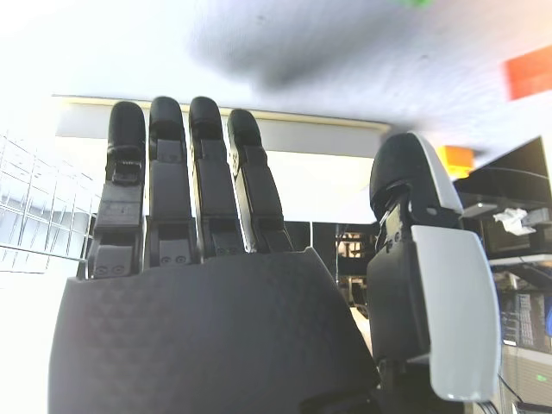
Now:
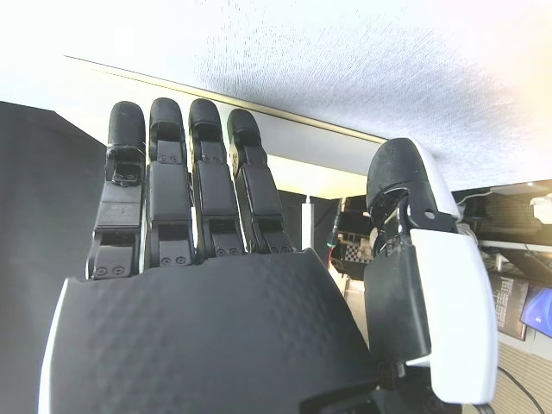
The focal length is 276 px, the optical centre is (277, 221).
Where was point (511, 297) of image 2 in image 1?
[532, 312]
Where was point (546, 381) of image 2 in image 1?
out of view
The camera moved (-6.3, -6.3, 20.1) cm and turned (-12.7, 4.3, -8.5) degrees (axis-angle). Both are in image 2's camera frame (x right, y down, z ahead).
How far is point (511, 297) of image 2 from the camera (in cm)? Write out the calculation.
Same point in image 1: (532, 312)
Lens distortion: too large to triangulate
Depth by eye ≈ 154.8 cm
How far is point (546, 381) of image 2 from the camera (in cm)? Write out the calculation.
Same point in image 1: out of view, so can't triangulate
Depth by eye ≈ 135.2 cm
